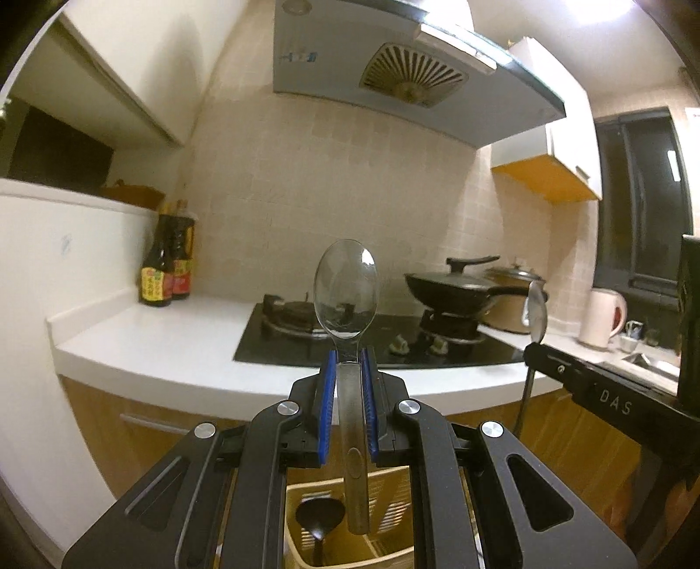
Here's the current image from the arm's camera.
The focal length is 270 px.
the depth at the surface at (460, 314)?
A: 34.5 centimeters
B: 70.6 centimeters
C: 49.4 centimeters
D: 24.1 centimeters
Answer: B: 70.6 centimeters
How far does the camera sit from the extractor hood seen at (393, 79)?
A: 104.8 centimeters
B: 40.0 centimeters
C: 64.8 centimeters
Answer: C: 64.8 centimeters
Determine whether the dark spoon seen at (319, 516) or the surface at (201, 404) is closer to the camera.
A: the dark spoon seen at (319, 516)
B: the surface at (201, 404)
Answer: A: the dark spoon seen at (319, 516)
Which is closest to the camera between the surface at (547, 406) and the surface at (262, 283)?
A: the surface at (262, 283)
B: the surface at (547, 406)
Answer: B: the surface at (547, 406)
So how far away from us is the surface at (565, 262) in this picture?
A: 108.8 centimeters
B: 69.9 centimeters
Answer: A: 108.8 centimeters
